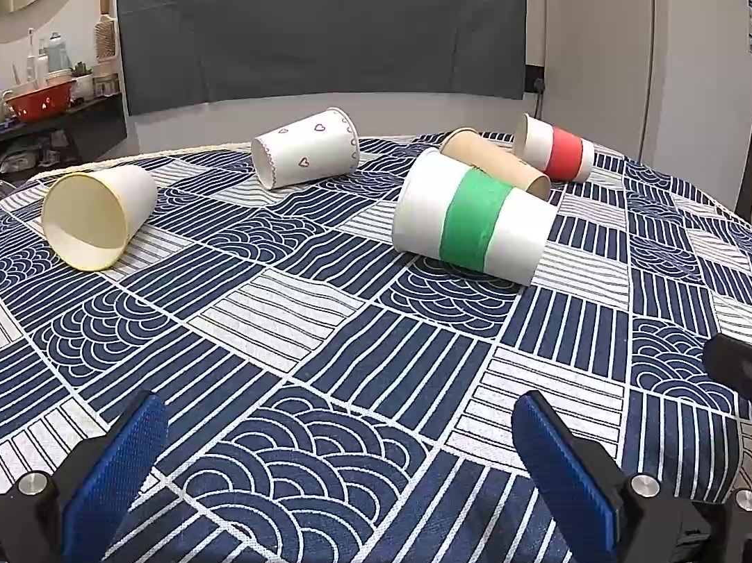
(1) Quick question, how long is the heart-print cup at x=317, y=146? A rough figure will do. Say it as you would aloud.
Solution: eleven centimetres
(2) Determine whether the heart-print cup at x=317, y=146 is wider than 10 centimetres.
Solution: no
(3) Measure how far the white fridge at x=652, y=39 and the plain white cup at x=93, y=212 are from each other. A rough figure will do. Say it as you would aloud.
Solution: one hundred five centimetres
